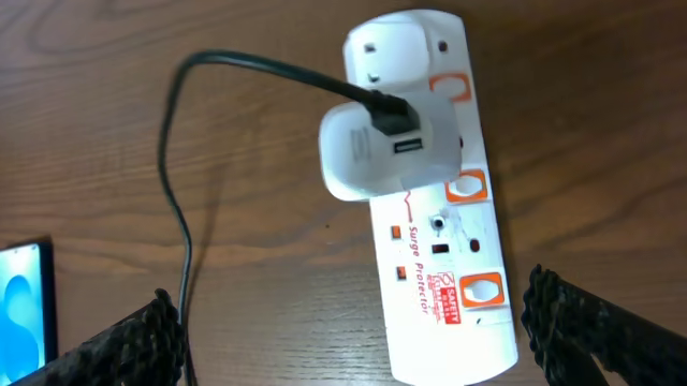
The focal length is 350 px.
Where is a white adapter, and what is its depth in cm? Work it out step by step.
Position in the image: (376, 164)
Edge pixels: (321, 157), (458, 132)
Size in the image = √((458 − 321)² + (157 − 132)²) = 139 px
Physical size ≈ 6.7 cm
Distance from the camera = focal length × physical size ÷ size in the image = 350 × 6.7 ÷ 139 = 16.9 cm
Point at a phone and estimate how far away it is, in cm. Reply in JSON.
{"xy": [27, 272], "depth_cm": 32.1}
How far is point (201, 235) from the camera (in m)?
0.267
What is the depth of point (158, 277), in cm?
27.9
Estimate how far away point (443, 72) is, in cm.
18.8
